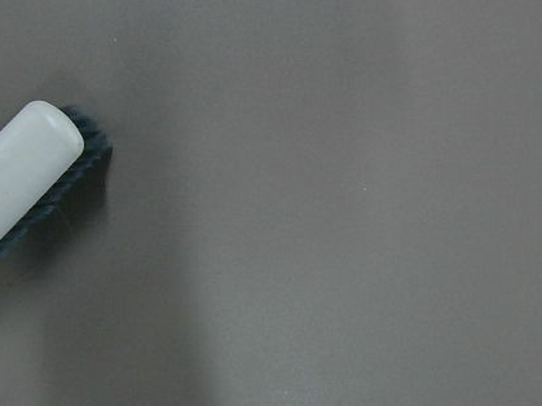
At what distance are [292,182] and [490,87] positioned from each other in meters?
0.133

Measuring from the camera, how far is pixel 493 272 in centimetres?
36.6

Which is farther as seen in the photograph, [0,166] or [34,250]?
[34,250]

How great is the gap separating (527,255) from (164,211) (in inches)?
8.67

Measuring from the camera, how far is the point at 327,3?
1.164 feet

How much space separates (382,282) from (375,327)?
2.8 centimetres

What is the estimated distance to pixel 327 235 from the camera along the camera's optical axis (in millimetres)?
363

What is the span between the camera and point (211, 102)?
357 millimetres

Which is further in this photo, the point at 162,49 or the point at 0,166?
the point at 162,49

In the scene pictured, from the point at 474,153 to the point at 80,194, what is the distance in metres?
0.238

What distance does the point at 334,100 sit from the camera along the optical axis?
35.8cm

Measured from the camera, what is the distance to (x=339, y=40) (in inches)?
14.03

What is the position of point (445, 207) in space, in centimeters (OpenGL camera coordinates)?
(10.5, -0.3, -36.3)

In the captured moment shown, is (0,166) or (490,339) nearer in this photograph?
(0,166)

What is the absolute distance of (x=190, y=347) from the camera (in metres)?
0.366

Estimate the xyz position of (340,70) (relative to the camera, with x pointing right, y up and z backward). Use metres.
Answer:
(0.042, 0.080, -0.357)

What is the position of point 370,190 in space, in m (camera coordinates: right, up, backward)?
(0.060, 0.008, -0.362)

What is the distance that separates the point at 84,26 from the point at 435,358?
29.1 centimetres

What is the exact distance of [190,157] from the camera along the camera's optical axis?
35.9 cm

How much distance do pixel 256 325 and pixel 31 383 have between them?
0.140 metres

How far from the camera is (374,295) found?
36.5 centimetres
